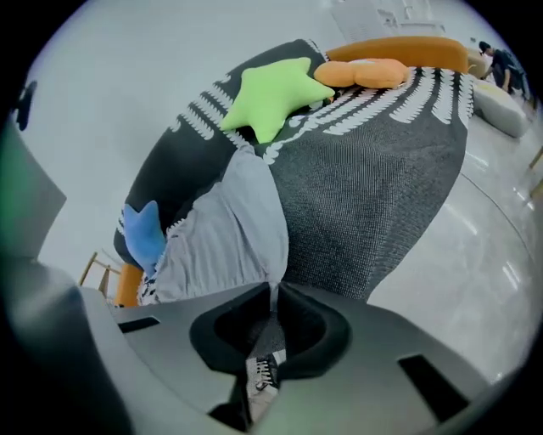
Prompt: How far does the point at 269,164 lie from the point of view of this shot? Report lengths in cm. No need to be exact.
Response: 24

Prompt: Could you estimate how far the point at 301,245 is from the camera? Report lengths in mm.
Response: 154

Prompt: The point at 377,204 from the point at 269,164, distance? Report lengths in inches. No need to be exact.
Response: 8

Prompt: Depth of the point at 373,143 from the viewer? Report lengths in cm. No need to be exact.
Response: 14

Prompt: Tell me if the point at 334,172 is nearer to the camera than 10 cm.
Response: nope

